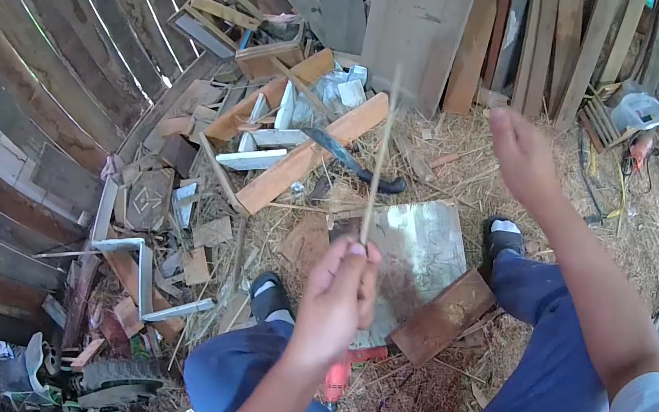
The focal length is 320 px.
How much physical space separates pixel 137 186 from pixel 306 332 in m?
1.17

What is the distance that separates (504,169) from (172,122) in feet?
4.60

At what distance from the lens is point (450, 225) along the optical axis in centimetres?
70.0

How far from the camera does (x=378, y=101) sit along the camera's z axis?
102.1 centimetres

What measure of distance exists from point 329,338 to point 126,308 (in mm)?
1104

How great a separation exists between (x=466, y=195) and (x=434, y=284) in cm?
36.8

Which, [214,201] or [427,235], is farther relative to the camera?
[214,201]

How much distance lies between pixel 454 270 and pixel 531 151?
45.4cm

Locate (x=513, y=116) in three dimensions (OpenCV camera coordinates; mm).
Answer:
(197, -103, 293)

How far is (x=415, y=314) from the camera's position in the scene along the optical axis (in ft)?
2.13

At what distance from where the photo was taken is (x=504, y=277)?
0.66 m

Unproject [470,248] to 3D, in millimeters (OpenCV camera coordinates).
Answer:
(411, 123, 852)

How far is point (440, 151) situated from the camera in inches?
38.58

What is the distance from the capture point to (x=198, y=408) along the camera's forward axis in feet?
1.16

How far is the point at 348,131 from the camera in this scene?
1028 mm

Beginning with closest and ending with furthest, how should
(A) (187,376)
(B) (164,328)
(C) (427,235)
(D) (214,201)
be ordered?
(A) (187,376) → (C) (427,235) → (B) (164,328) → (D) (214,201)

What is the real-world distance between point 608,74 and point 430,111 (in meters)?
0.74

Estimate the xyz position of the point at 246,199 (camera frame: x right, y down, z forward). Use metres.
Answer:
(-0.262, -0.022, 0.963)

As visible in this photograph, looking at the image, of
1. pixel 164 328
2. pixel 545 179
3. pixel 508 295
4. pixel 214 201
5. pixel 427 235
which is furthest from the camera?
pixel 214 201

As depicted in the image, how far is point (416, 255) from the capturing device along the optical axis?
0.69m

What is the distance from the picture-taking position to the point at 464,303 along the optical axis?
63.9 cm

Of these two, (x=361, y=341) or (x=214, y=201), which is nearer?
(x=361, y=341)
